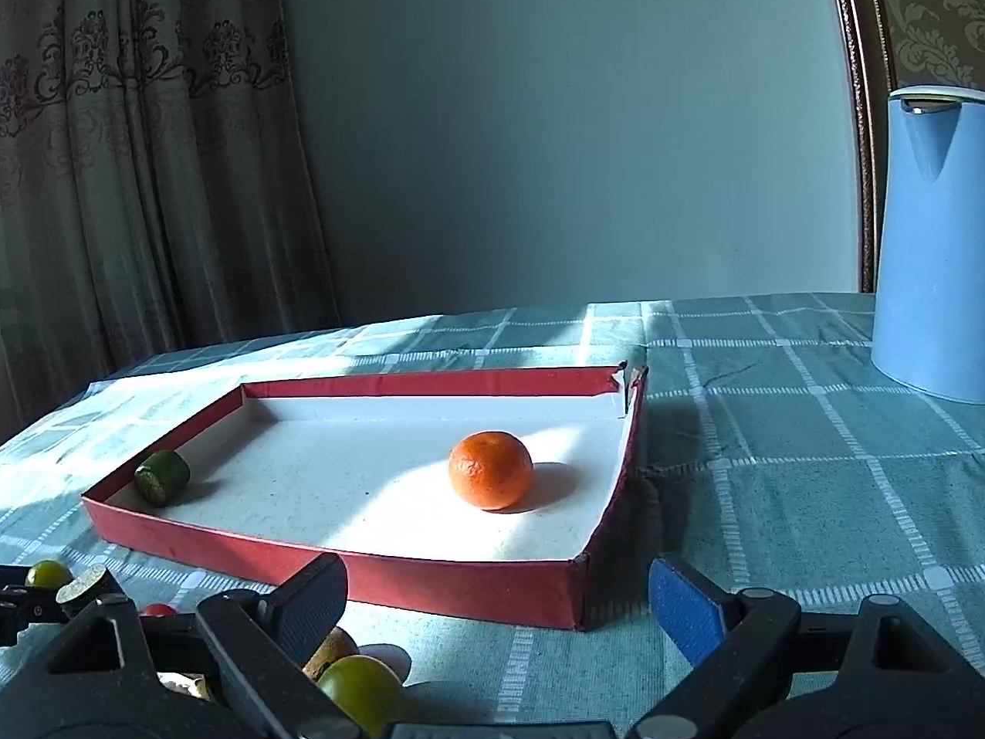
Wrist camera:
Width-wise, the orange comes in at 0.042m.
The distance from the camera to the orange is 0.284m.
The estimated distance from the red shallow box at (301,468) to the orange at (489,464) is 0.150m.
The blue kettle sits 0.301m from the camera.
